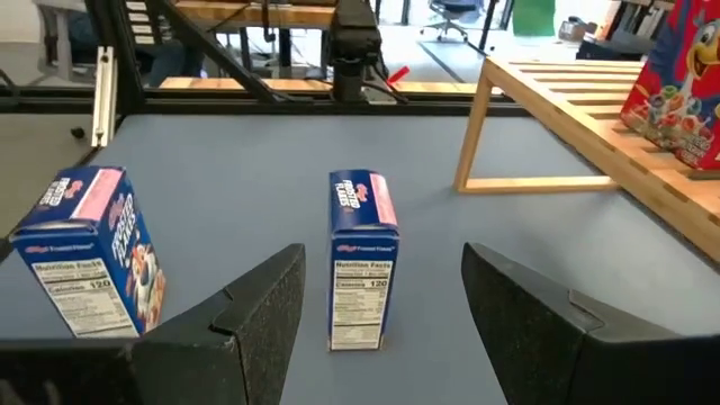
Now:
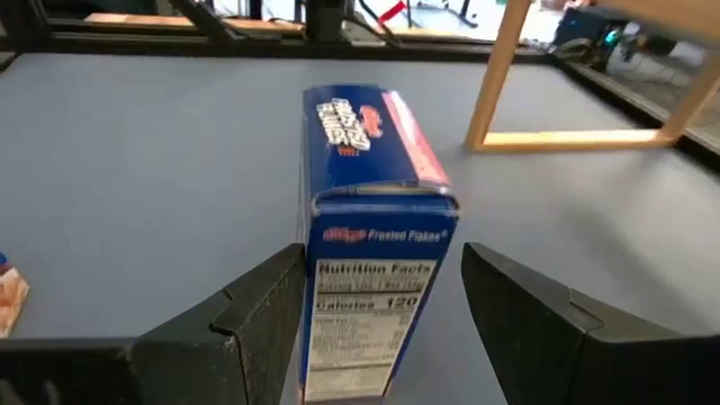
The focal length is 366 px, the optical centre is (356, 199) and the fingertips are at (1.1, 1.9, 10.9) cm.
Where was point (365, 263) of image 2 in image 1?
[357, 262]
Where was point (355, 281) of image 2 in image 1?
[354, 271]
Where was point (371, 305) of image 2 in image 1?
[363, 285]
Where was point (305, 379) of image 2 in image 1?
[331, 332]
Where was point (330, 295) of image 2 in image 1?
[342, 278]
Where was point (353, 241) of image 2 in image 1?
[351, 251]
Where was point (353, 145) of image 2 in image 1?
[352, 206]
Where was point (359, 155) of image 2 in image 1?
[354, 211]
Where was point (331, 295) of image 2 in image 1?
[343, 278]
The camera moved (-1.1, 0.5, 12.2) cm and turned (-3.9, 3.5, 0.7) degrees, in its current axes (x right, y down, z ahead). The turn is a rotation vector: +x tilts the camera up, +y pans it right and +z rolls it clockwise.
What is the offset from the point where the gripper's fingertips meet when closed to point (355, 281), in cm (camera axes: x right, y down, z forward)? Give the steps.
Match in image 1: (354, 271)
Lens distortion: small
Without the rotation = (354, 271) rotated by (3.9, -3.5, -0.7) degrees = (332, 246)
Parallax in y = 246 - 281 = -35 px
Pixels from centre = 246 - 199 = 47 px
Depth = (focal length · move down - pixels from centre · move ahead) / parallax = (366 · 0.5 - 47 · 12.2) / (-35) = (183 - 573.4) / (-35) = -390.4 / (-35) = 11.2 cm
Right of the camera = (x - centre x) · depth / focal length = (355 - 356) · 11.2 / 366 = 0.0 cm
Down from the camera = (y - centre y) · depth / focal length = (281 - 199) · 11.2 / 366 = 2.5 cm
Offset = (right, down, depth) - fingertips = (0.0, 2.5, 11.2) - (1.1, 1.9, 10.9) = (-1.1, 0.6, 0.3) cm
If I closed now, would that point be between the fingertips? yes
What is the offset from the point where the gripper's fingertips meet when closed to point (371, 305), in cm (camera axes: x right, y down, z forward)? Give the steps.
Match in image 1: (363, 285)
Lens distortion: small
Without the rotation = (363, 285) rotated by (3.9, -3.5, -0.7) degrees = (342, 259)
Parallax in y = 259 - 305 = -46 px
Pixels from centre = 259 - 199 = 60 px
Depth = (focal length · move down - pixels from centre · move ahead) / parallax = (366 · 0.5 - 60 · 12.2) / (-46) = (183 - 732) / (-46) = -549 / (-46) = 11.9 cm
Right of the camera = (x - centre x) · depth / focal length = (371 - 356) · 11.9 / 366 = 0.5 cm
Down from the camera = (y - centre y) · depth / focal length = (305 - 199) · 11.9 / 366 = 3.4 cm
Offset = (right, down, depth) - fingertips = (0.5, 3.4, 11.9) - (1.1, 1.9, 10.9) = (-0.6, 1.5, 1.0) cm
If I closed now, would that point be between the fingertips? no
